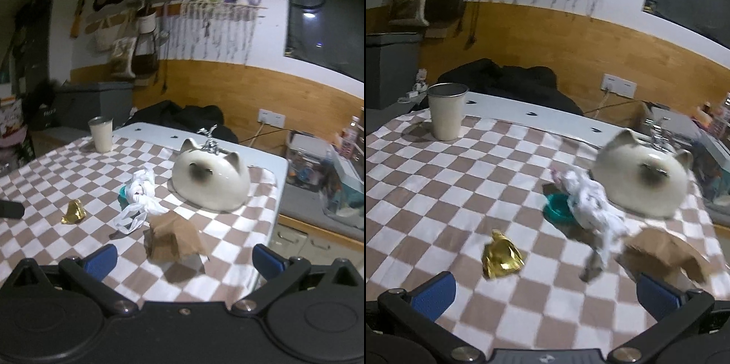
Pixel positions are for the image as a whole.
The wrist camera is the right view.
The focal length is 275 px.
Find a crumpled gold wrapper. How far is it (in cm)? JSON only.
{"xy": [502, 255], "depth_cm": 30.3}
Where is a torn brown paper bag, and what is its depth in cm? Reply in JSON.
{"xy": [664, 253], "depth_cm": 31.2}
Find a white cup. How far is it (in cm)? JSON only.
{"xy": [446, 111], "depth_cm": 47.4}
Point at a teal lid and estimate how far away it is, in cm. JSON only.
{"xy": [557, 209], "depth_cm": 40.2}
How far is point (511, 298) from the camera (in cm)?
28.1
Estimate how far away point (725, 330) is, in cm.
6.2
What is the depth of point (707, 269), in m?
0.289
